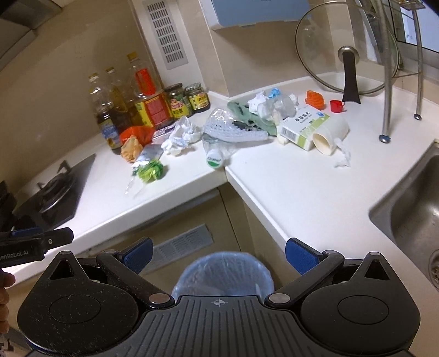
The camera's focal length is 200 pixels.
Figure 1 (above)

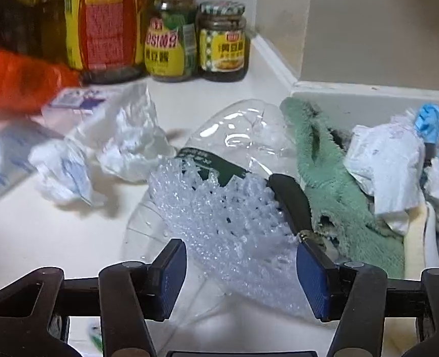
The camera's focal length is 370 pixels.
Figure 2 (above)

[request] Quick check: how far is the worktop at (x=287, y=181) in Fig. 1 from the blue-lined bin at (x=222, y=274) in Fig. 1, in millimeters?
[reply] 366 millimeters.
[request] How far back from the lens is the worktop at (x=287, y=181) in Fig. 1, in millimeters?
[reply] 311 millimeters.
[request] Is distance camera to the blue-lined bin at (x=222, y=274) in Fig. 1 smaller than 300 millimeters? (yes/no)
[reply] No.
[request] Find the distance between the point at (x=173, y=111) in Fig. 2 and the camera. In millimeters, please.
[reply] 408 millimeters.
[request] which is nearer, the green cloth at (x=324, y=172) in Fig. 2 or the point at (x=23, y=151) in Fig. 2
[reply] The green cloth at (x=324, y=172) in Fig. 2.
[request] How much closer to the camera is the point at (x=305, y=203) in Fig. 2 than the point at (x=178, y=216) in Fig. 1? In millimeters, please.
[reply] 229 millimeters.
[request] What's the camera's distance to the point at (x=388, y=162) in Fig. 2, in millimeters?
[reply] 210 millimeters.
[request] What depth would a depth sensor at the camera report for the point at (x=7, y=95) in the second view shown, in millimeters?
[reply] 351 millimeters.
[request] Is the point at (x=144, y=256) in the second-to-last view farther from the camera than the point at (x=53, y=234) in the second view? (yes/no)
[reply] No.
